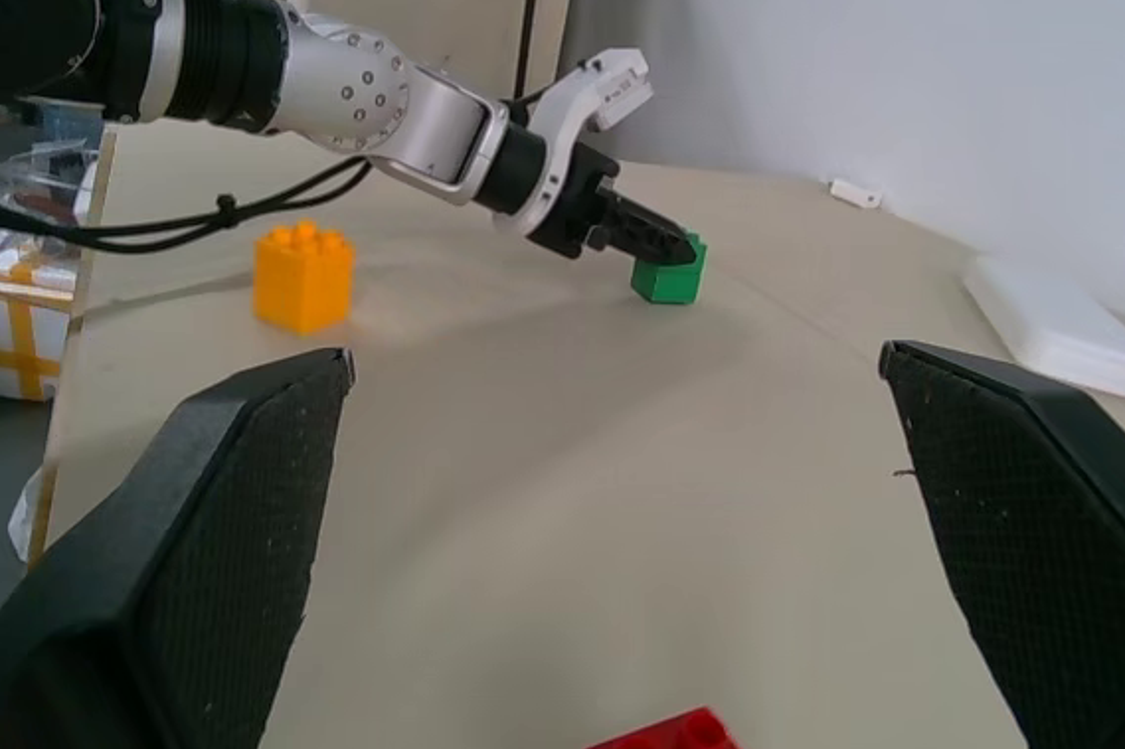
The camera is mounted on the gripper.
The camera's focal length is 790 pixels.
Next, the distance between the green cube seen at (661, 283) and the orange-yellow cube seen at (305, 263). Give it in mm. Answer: approx 211 mm
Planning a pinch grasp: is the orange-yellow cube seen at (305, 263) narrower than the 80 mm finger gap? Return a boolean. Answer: True
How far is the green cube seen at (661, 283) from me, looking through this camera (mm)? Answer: 468 mm.
